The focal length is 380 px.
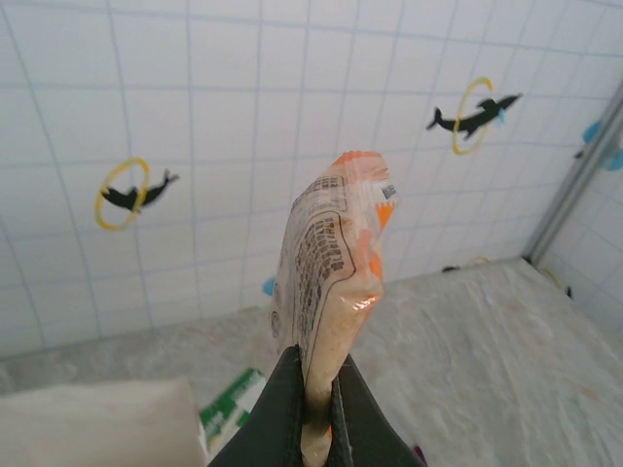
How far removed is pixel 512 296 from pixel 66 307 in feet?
2.637

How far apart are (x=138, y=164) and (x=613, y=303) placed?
3.065ft

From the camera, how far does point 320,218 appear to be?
0.091 metres

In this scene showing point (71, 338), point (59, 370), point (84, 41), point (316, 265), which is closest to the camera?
point (316, 265)

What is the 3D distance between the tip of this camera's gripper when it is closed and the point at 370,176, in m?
0.051

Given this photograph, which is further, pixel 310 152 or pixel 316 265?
pixel 310 152

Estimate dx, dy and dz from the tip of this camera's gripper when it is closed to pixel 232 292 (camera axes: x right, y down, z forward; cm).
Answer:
(-13.4, 6.4, 55.2)

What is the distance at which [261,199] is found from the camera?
1.837 ft

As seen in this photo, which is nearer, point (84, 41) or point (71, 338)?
point (84, 41)

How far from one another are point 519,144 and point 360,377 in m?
0.754

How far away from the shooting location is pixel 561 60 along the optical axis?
0.618 metres

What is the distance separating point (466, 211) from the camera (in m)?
0.758

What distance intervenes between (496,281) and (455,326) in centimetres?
19.3

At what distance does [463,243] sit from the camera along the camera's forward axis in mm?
822

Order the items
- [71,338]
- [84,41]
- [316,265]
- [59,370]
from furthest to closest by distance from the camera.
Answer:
1. [71,338]
2. [59,370]
3. [84,41]
4. [316,265]

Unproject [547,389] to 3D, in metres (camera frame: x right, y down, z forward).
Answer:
(0.382, 0.248, 0.607)

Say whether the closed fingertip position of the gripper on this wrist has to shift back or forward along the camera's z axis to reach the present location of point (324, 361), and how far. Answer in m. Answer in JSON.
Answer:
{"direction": "back", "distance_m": 0.018}

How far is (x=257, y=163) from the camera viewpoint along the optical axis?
1.716 feet

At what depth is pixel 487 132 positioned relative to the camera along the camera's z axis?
0.651 m

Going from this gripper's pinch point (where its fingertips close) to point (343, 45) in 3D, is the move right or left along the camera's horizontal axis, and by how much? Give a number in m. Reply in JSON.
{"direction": "right", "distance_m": 0.039}

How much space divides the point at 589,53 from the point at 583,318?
19.40 inches

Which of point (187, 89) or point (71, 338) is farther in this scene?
point (71, 338)

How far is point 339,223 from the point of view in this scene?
0.282 ft

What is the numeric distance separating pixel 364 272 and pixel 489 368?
0.659m

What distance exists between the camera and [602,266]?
0.801m

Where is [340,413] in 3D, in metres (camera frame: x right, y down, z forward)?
(0.005, 0.031, 0.067)

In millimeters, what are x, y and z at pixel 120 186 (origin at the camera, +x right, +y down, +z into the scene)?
(-235, -61, 469)
